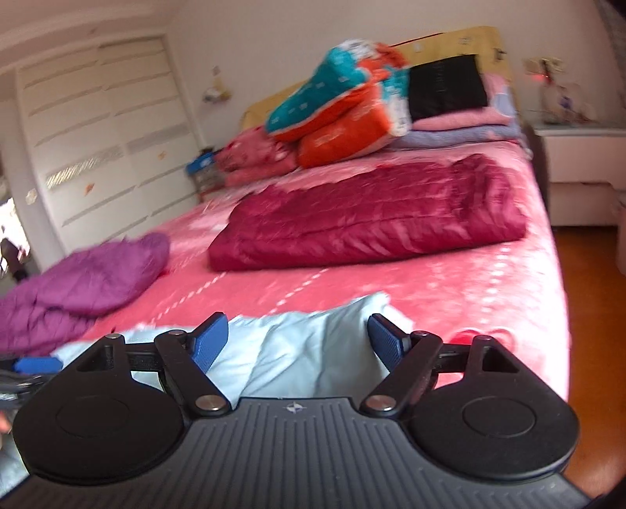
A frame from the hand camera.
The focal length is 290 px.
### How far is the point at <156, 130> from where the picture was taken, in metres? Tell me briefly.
Its depth is about 2.40 m.

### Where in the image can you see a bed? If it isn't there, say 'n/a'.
<488, 281>

